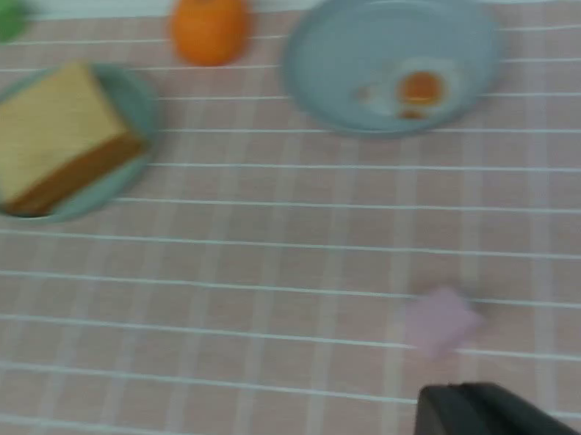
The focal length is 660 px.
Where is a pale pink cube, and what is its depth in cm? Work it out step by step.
Position in the image: (441, 318)
Opposite edges: (411, 345), (464, 297)
Span in pixels = √((464 − 411)² + (345 − 297)²) = 72 px
Real span ≈ 4.7 cm
Depth = focal length × real span ÷ span in pixels = 660 × 4.7 ÷ 72 = 43.1 cm
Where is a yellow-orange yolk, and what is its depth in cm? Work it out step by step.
Position in the image: (421, 85)
Opposite edges: (398, 86), (444, 90)
Span in pixels = √((444 − 398)² + (90 − 86)²) = 46 px
Real span ≈ 3.7 cm
Depth = focal length × real span ÷ span in pixels = 660 × 3.7 ÷ 46 = 53.1 cm
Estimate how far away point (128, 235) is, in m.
0.553
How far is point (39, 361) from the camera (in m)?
0.506
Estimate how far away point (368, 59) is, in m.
0.602
